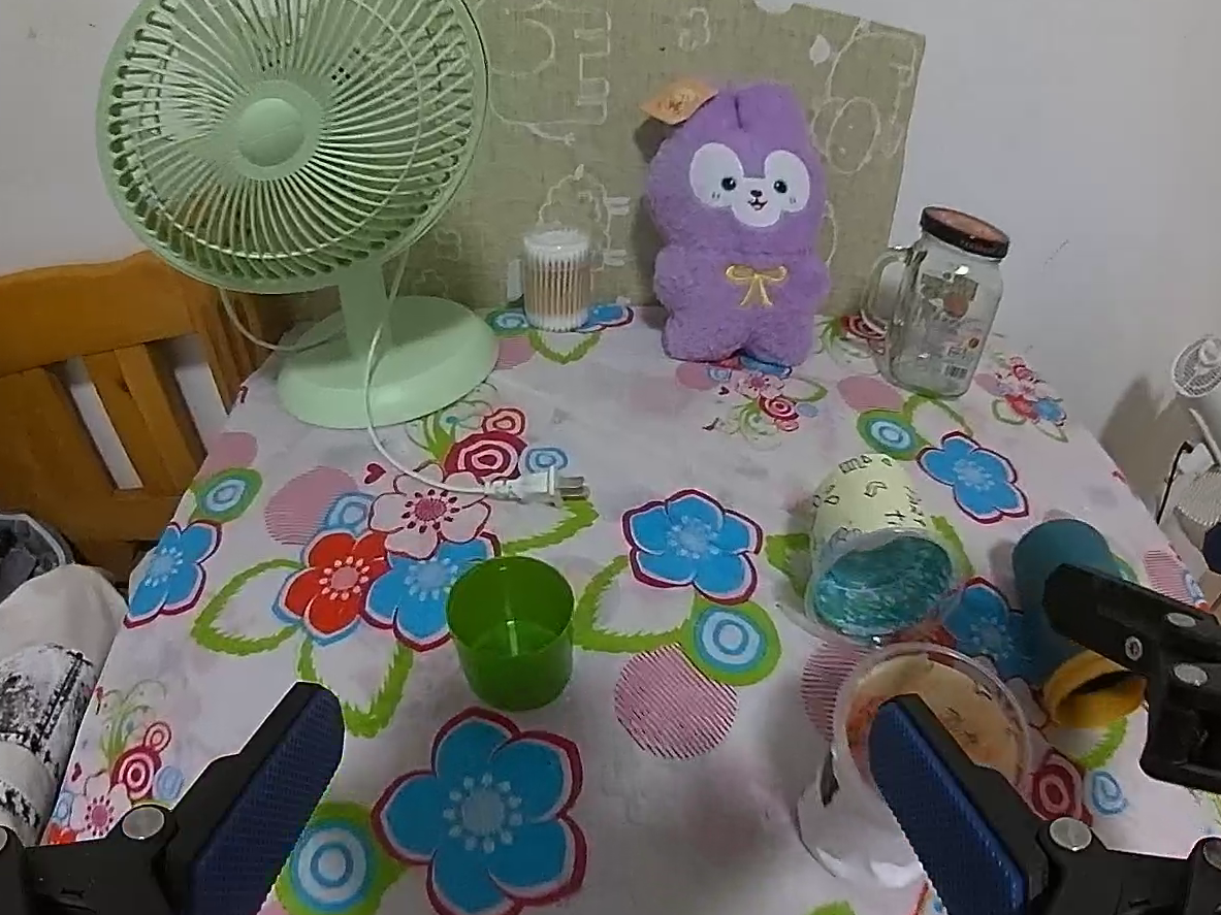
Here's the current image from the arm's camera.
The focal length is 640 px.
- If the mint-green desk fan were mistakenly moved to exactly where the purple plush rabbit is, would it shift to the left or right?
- right
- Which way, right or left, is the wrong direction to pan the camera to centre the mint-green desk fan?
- right
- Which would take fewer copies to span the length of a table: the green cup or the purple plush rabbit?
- the purple plush rabbit
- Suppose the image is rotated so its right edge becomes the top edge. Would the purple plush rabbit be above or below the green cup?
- above
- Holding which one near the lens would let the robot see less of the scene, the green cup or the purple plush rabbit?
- the purple plush rabbit
